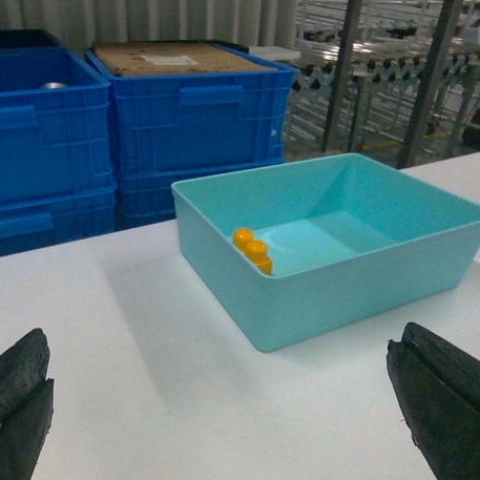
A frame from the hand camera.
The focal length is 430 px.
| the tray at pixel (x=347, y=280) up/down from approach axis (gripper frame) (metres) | down by 0.17 |
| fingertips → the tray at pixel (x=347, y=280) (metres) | 0.34 |
